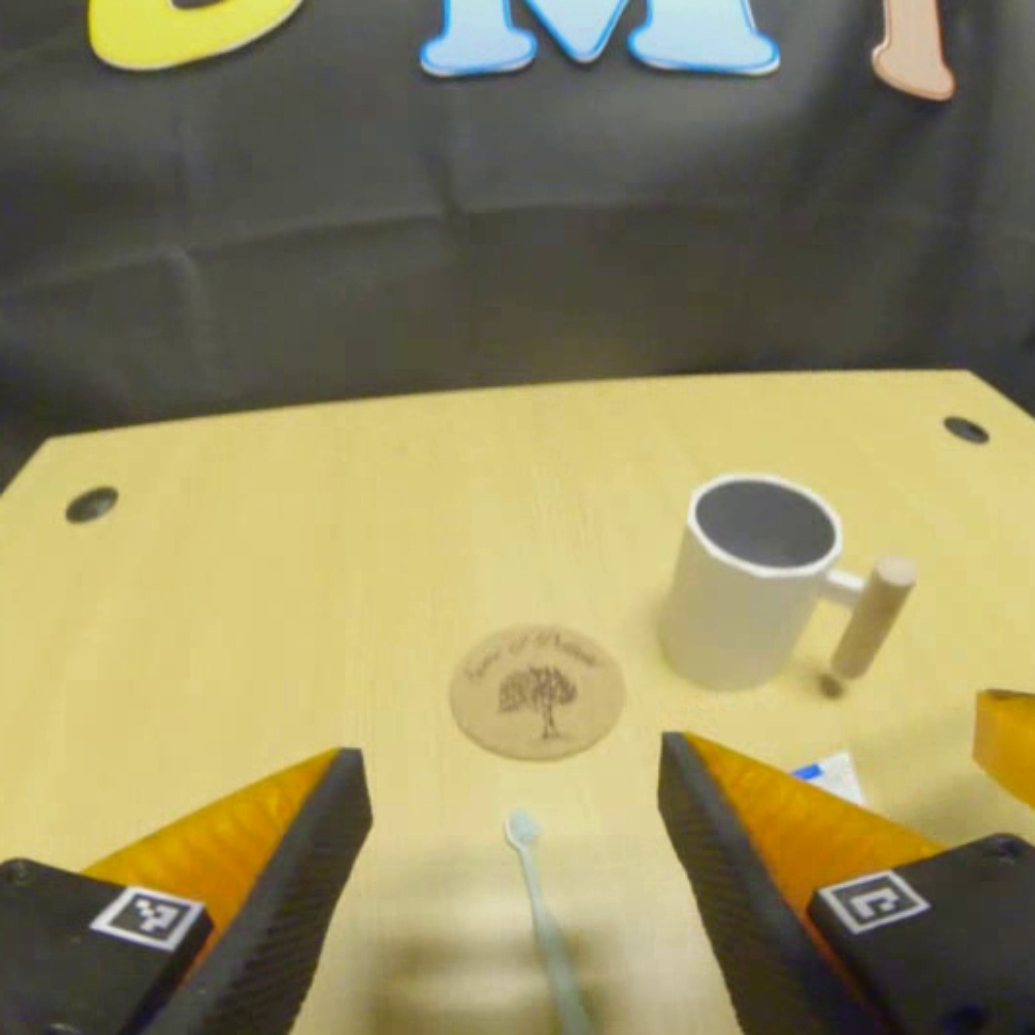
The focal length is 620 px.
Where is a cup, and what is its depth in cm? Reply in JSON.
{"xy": [764, 533], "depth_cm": 35.3}
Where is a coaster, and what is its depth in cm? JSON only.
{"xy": [540, 678], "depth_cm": 34.9}
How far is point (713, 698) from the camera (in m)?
0.33
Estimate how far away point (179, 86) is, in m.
0.51
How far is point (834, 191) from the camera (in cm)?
63.1
